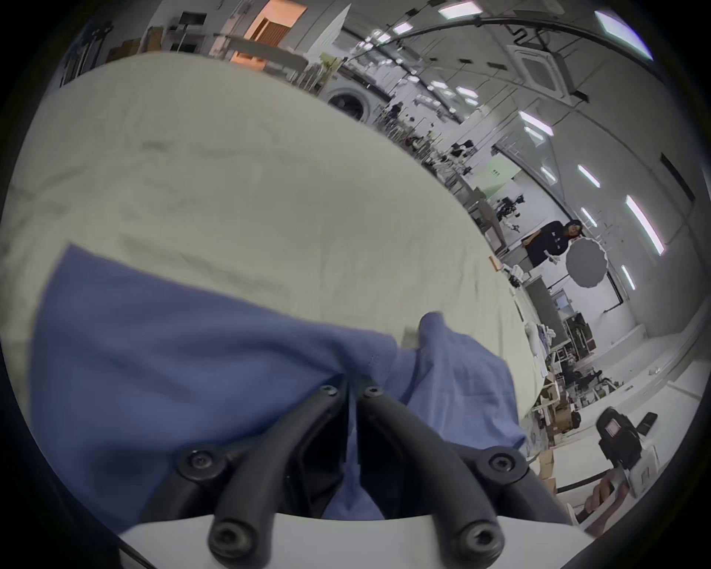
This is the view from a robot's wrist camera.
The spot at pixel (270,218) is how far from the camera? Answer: That's 0.162 meters.
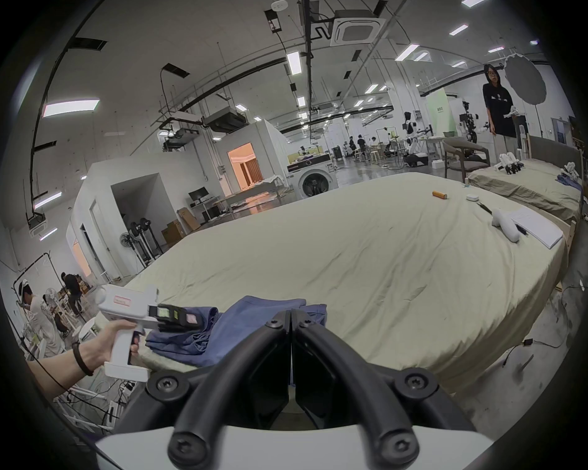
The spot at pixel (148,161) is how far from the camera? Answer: That's 4.008 meters.
